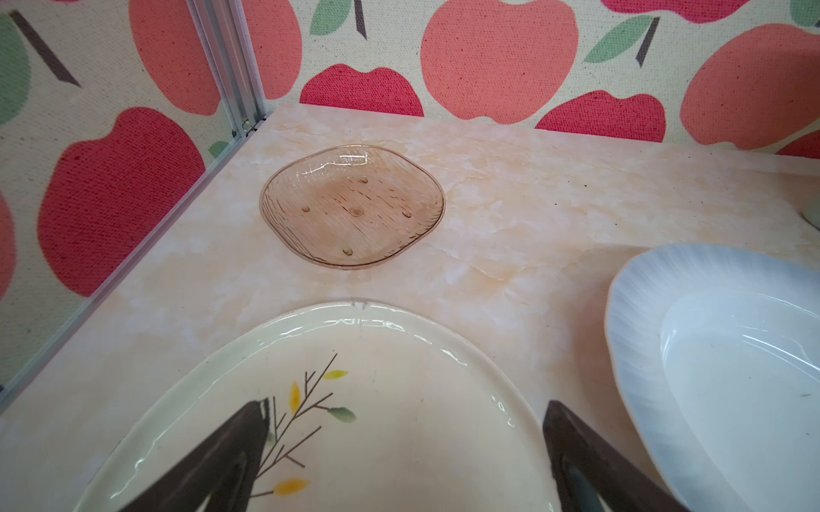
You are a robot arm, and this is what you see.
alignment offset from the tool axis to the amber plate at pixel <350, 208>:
5.0 centimetres to the left, then 0.1 centimetres up
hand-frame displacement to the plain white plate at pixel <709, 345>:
20.6 centimetres to the right, then 5.3 centimetres down, then 8.3 centimetres forward
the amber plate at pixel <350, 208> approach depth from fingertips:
18.9 centimetres
